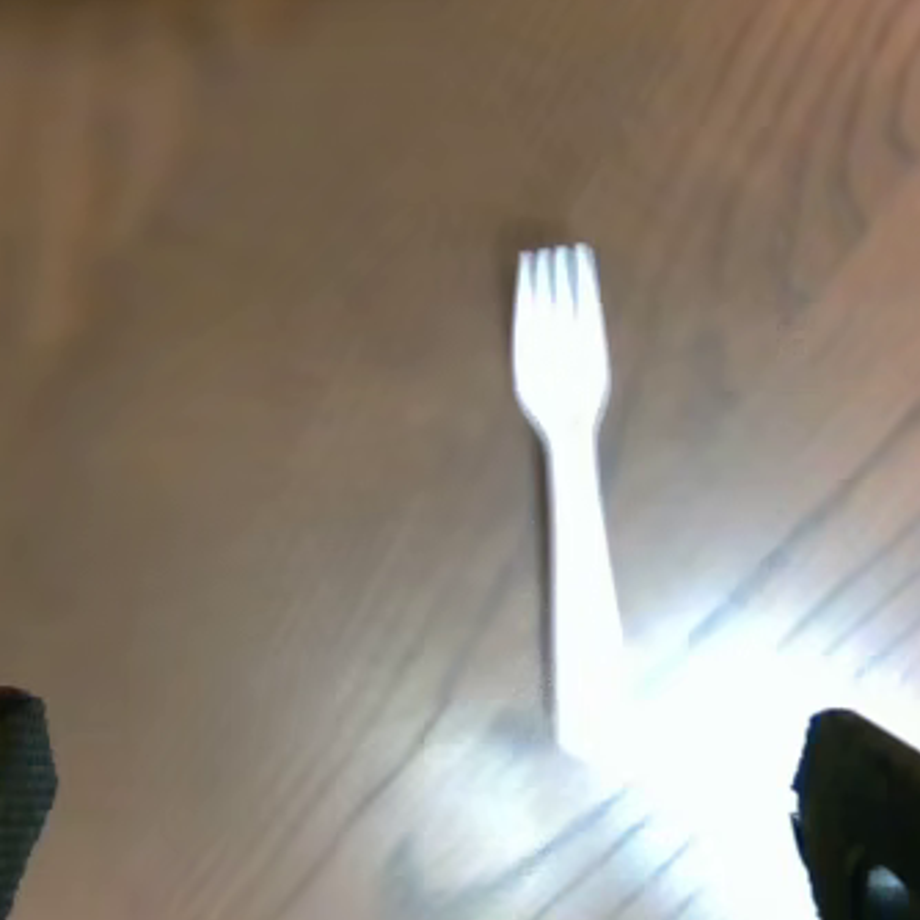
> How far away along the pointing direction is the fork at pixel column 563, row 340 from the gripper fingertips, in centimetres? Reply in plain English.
To be level with the fork at pixel column 563, row 340, the gripper must still advance 18.6 centimetres.
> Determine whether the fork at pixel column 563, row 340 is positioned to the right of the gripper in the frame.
Yep
